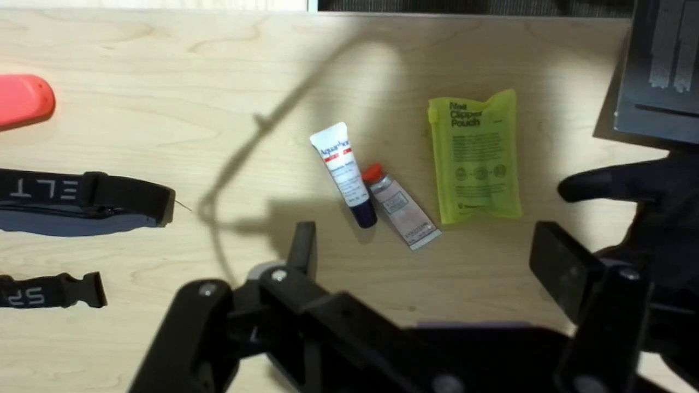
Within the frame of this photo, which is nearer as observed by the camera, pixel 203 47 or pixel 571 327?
pixel 203 47

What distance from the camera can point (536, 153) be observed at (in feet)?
1.004

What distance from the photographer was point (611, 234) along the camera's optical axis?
32.3 centimetres

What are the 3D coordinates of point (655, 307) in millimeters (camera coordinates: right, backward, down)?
(78, -103, 28)

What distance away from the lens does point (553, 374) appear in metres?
0.080

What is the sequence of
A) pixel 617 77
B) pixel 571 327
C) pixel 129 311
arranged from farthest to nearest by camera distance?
pixel 129 311
pixel 571 327
pixel 617 77

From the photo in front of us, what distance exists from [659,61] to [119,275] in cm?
46.5

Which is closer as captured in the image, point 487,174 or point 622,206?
point 487,174

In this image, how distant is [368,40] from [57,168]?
0.284m

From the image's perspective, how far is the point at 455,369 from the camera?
7.2 centimetres

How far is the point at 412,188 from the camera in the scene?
1.057ft

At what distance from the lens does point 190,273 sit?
364mm

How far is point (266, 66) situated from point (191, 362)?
0.260 m

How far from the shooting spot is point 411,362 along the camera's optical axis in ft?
0.241

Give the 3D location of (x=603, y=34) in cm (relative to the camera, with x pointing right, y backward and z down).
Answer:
(17.4, -27.8, -11.4)

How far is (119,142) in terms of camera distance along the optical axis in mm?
332

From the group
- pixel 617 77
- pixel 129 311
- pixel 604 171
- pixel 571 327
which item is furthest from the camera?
pixel 129 311

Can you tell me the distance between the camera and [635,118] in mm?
274

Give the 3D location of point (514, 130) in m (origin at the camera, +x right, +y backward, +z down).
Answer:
(0.119, -0.291, -0.049)

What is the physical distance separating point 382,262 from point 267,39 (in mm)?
201

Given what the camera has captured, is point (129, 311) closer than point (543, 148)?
No

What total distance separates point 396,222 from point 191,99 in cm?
19.0

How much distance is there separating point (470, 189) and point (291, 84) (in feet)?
0.515
